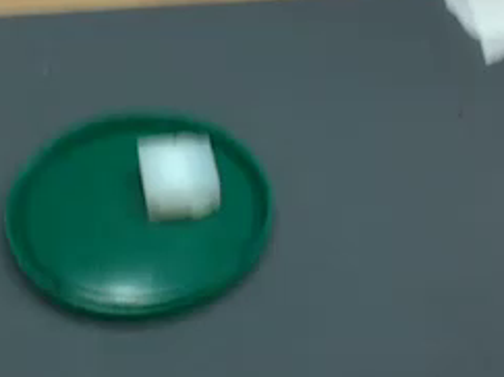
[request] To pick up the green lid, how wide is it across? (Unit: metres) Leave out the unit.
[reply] 0.087
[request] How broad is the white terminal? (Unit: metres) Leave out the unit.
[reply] 0.026
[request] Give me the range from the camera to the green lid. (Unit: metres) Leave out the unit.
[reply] 0.415
